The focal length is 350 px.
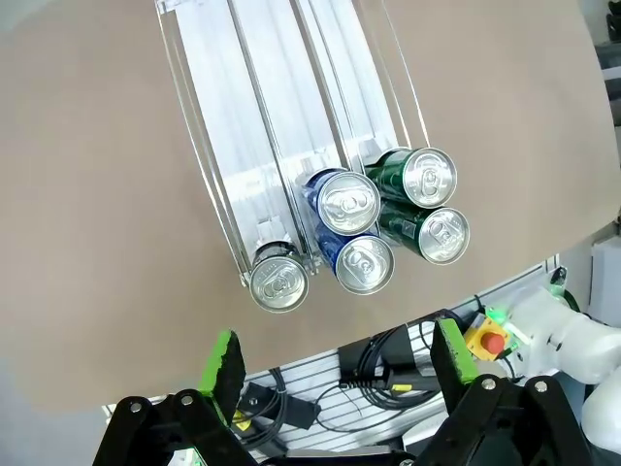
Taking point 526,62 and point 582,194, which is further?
point 582,194

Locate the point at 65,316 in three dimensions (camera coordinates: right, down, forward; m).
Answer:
(-0.357, 0.095, 0.403)

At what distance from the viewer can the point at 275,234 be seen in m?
0.401

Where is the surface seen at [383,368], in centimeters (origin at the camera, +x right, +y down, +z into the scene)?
(12.9, 22.9, 64.0)

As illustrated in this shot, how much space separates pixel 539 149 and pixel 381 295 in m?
0.333

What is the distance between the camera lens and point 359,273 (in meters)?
0.296

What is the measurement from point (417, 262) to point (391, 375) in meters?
0.267

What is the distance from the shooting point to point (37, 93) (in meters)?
0.330

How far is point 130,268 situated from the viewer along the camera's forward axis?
404 millimetres

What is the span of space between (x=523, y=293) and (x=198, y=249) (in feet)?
2.110

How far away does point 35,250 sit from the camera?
1.235 feet

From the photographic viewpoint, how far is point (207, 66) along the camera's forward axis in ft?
1.180

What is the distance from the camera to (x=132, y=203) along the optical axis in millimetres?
387

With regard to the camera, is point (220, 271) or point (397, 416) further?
point (397, 416)

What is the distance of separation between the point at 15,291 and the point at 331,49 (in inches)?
22.03

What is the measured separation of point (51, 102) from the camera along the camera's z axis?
338mm

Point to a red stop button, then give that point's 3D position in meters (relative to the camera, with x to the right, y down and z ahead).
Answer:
(488, 342), at (0.312, 0.169, 0.570)

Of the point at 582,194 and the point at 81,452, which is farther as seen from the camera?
the point at 81,452
